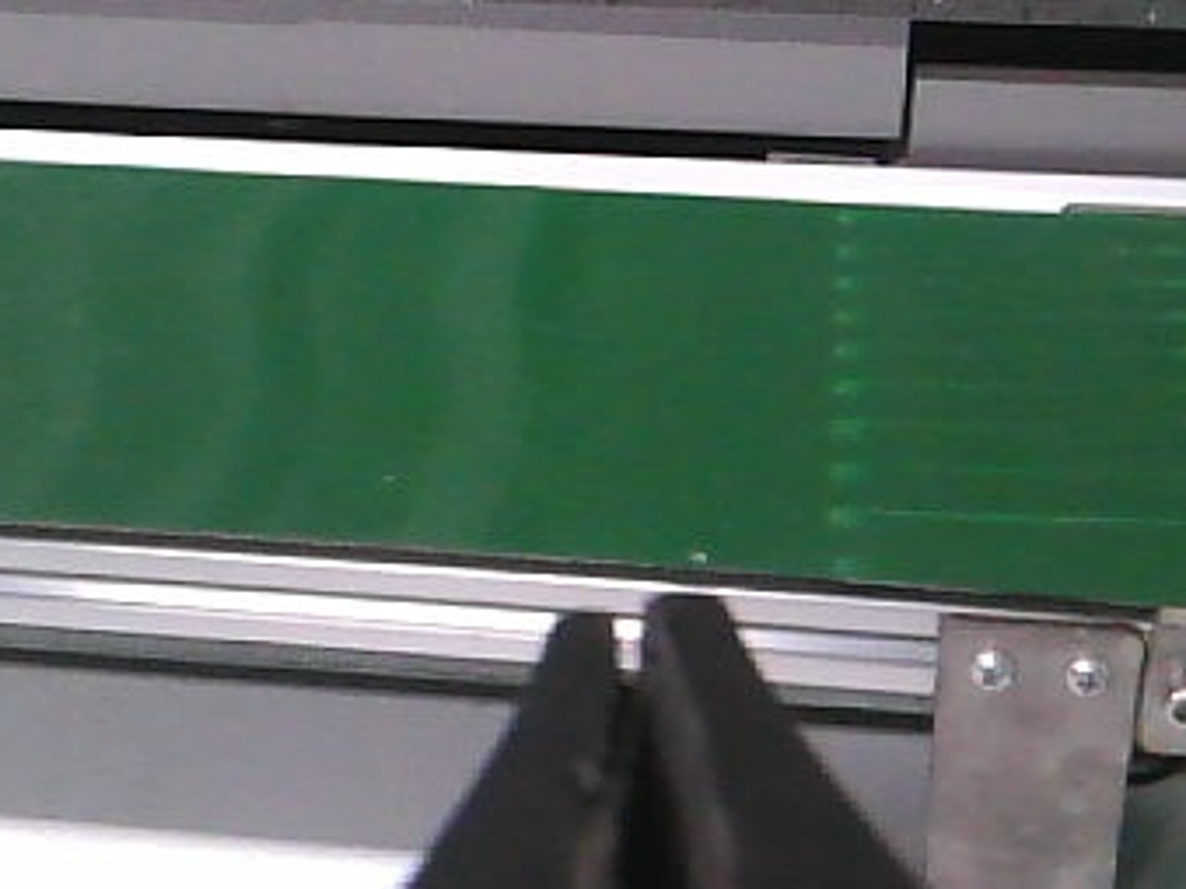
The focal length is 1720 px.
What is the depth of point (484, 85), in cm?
62.5
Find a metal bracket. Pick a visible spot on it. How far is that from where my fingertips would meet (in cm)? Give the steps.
Where the fingertips would meet: pixel (666, 736), depth ~ 11.7 cm
Metal bracket: pixel (1033, 691), depth ~ 29.6 cm
Ahead = object depth - fingertip depth = 29.6 - 11.7 = 17.9 cm
Right of the fingertips ~ 6.8 cm
Down from the fingertips ~ 4.1 cm
Straight-line distance = sqrt(ahead**2 + right**2 + down**2) = sqrt(17.9**2 + 6.8**2 + 4.1**2) = 19.6 cm
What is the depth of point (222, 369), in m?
0.362
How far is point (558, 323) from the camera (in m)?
0.379
